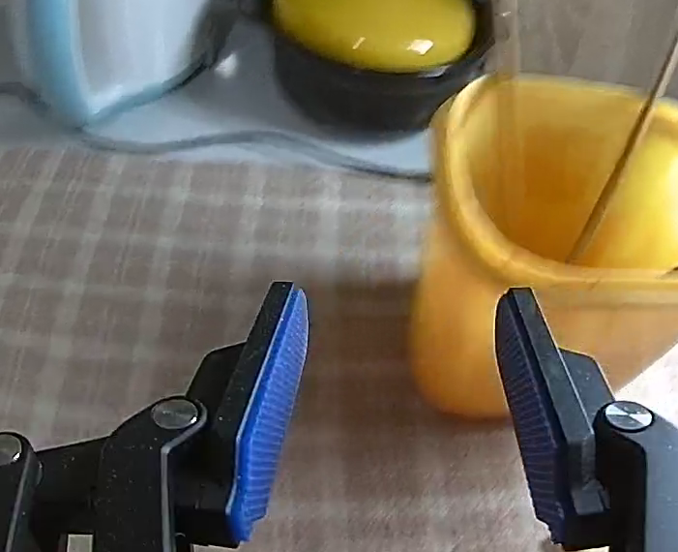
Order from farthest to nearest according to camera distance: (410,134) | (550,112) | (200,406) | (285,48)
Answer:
(410,134), (285,48), (550,112), (200,406)

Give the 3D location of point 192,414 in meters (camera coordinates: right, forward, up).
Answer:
(-0.022, 0.088, -0.022)

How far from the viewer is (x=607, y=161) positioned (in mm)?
274

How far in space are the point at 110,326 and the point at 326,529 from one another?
0.505ft

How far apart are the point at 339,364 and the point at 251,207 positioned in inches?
4.67

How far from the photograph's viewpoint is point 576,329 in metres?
0.21

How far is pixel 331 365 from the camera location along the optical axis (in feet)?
1.03

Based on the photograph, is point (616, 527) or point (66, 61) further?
point (66, 61)

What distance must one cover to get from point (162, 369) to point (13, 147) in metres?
0.21

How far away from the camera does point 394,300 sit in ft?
1.12

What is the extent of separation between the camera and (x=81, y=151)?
0.38 meters

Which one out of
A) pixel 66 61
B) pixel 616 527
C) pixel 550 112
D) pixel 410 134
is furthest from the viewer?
pixel 410 134

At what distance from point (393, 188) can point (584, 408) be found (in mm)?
322

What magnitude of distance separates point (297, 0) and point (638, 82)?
341mm

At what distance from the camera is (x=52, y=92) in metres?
0.34

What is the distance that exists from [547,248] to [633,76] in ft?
0.96

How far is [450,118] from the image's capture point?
0.22 metres

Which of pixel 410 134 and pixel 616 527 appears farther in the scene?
pixel 410 134

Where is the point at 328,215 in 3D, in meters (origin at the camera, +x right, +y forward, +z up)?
(-0.007, 0.374, 0.038)

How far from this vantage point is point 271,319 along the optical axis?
4.48 inches

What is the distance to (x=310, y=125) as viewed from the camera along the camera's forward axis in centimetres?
42.2

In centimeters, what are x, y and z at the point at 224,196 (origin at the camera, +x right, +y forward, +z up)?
(-7.3, 37.5, 4.9)

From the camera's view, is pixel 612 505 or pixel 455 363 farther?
pixel 455 363
